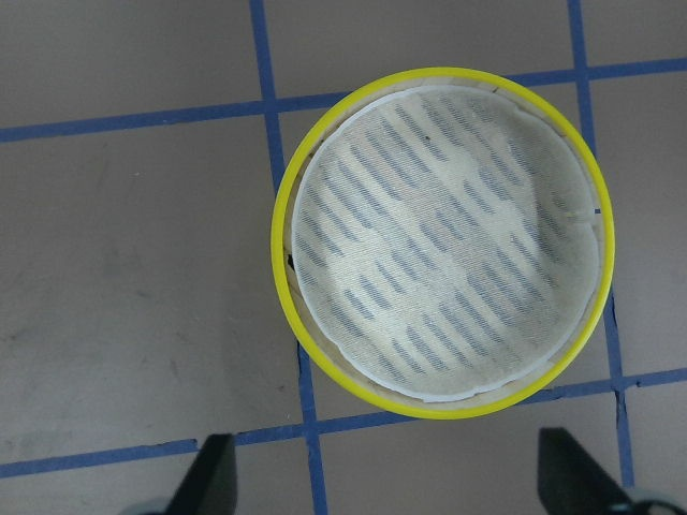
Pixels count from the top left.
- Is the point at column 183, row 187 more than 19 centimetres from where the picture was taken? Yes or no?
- yes
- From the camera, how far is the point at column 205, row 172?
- Looks like 36.1 centimetres.
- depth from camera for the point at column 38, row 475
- Around 35.9 centimetres.
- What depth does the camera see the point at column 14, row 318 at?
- 35.5 centimetres.
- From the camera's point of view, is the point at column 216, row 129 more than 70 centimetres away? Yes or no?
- no
